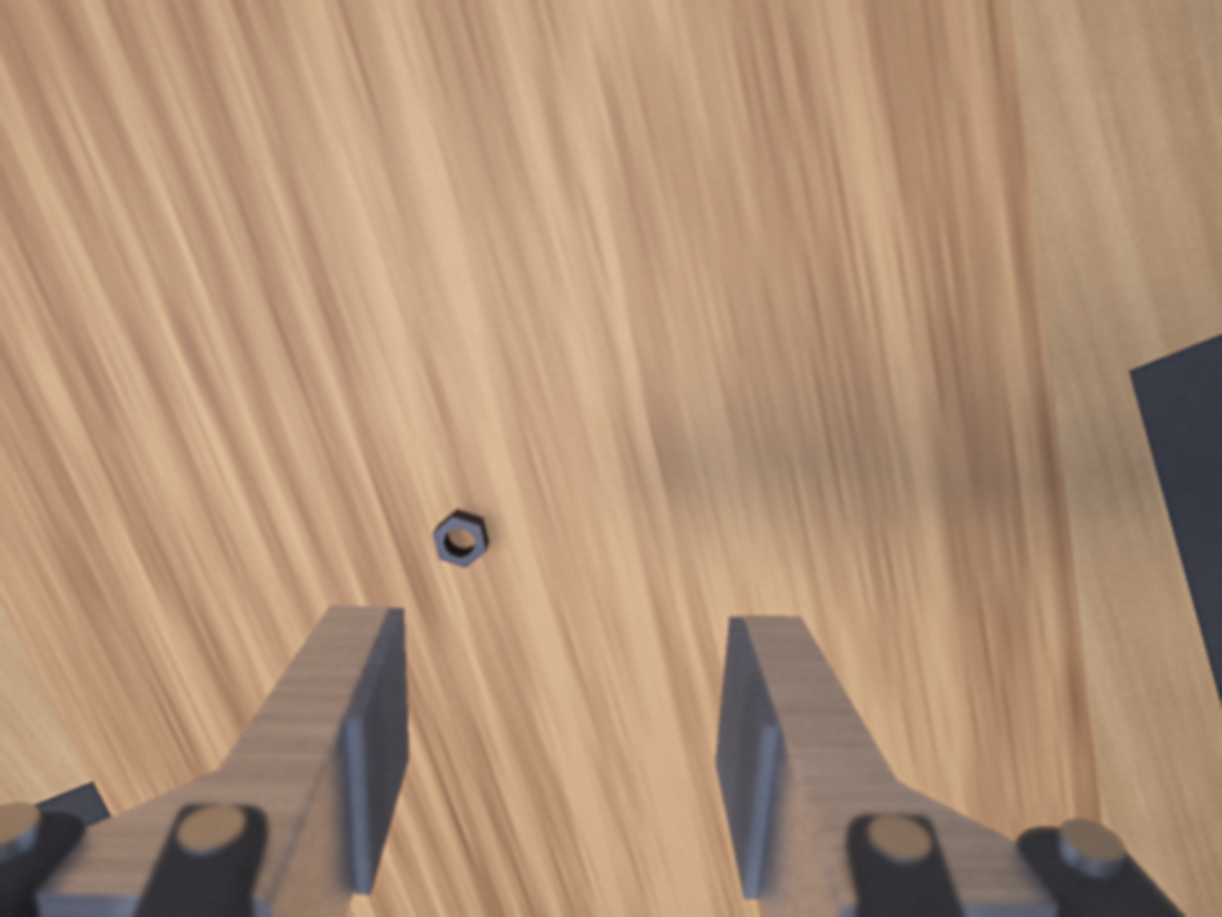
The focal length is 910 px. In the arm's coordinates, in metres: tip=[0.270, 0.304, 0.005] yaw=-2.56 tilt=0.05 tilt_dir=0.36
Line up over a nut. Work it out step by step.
Nut: at (451, 549)
Where the gripper would land: (590, 485)
Error right in the image ≈ -0.027 m
Error up in the image ≈ -0.013 m
Image right, in the arm's axes = (cos(yaw), sin(yaw)) = (cos(-2.56), sin(-2.56)) = (-0.836, -0.549)
Image up, in the arm's axes = (-sin(yaw), cos(yaw)) = (0.549, -0.836)
Move = error right · image right + error up · image up = -0.027 · (-0.836, -0.549) + (-0.013) · (0.549, -0.836) = (0.015, 0.026) m
Goal = tip + move = (0.270, 0.304) + (0.015, 0.026) = (0.285, 0.330) m
Length of the move = √(0.015² + 0.026²) = 0.030 m
Lined up before moving (within 0.02 m)? 0.030 ≥ 0.02, so no
